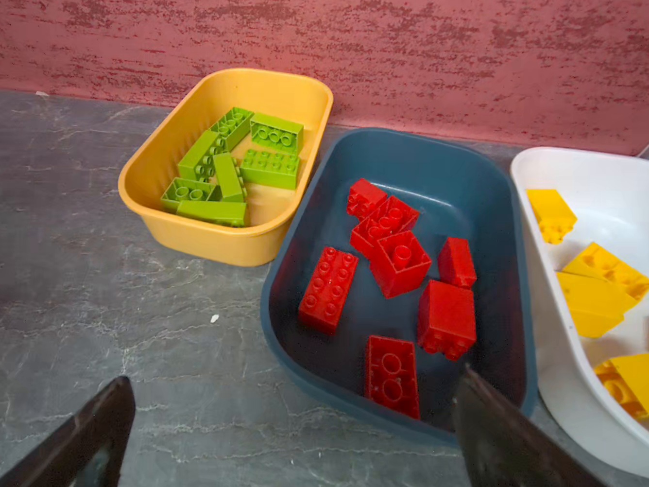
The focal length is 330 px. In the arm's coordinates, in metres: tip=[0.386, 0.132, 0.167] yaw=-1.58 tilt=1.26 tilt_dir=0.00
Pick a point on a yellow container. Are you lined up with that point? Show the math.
Yellow container: at (293, 97)
Where the gripper would land if it went straight down: (292, 486)
Gap right in the picture ≈ 0.006 m
Gap up in the picture ≈ 0.363 m
Picture right, in the arm's axes = (cos(yaw), sin(yaw)) = (cos(-1.58), sin(-1.58)) = (-0.009, -1.000)
Picture up, in the arm's axes = (-sin(yaw), cos(yaw)) = (1.000, -0.009)
Move = gap right × picture right + gap up × picture up = 0.006 × (-0.009, -1.000) + 0.363 × (1.000, -0.009) = (0.363, -0.009) m
Target = tip + move = (0.386, 0.132) + (0.363, -0.009) = (0.749, 0.123) m
Distance to move = √(0.363² + (-0.009)²) = 0.363 m
Lined up (within 0.02 m)? 0.363 ≥ 0.02, so no
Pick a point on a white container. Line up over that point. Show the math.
White container: at (646, 211)
Where the gripper would land if it went straight down: (292, 486)
Gap right in the picture ≈ 0.343 m
Gap up in the picture ≈ 0.190 m
Picture right, in the arm's axes = (cos(yaw), sin(yaw)) = (cos(-1.58), sin(-1.58)) = (-0.009, -1.000)
Picture up, in the arm's axes = (-sin(yaw), cos(yaw)) = (1.000, -0.009)
Move = gap right × picture right + gap up × picture up = 0.343 × (-0.009, -1.000) + 0.190 × (1.000, -0.009) = (0.187, -0.345) m
Target = tip + move = (0.386, 0.132) + (0.187, -0.345) = (0.573, -0.213) m
Distance to move = √(0.187² + (-0.345)²) = 0.392 m
Already lined up (within 0.02 m)? 0.392 ≥ 0.02, so no
